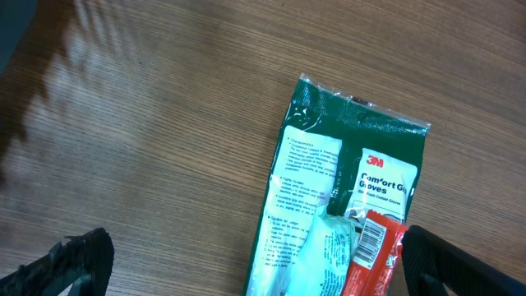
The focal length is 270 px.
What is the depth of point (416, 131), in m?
0.253
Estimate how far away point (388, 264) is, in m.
0.185
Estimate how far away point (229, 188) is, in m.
0.227
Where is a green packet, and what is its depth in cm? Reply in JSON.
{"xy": [346, 167], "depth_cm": 22.8}
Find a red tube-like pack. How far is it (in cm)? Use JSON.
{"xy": [379, 252], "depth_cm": 18.6}
